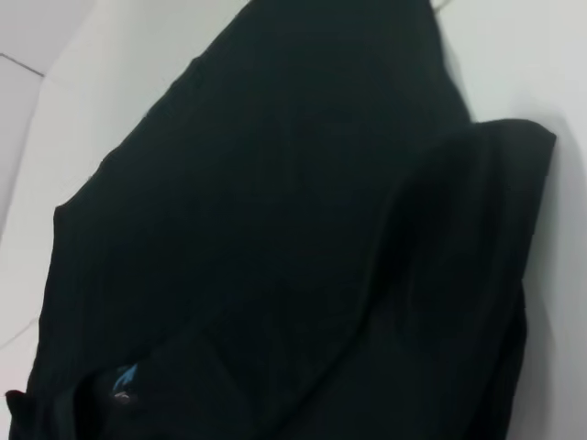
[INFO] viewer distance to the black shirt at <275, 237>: 35 centimetres
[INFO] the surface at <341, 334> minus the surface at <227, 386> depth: -6 centimetres
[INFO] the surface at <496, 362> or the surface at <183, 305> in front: the surface at <496, 362>
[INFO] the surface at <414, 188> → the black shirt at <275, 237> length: 11 centimetres
